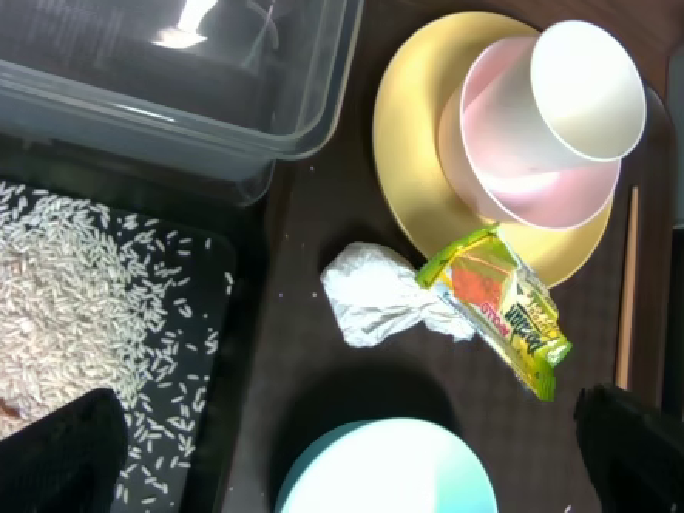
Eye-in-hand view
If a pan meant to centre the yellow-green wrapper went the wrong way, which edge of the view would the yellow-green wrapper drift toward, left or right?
right
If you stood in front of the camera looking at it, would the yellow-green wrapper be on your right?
no
